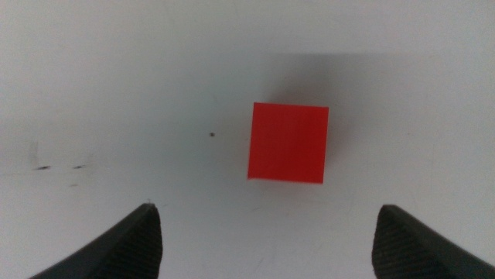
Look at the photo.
> Are the gripper fingertips closer than 9.5 inches to the red cube?
yes
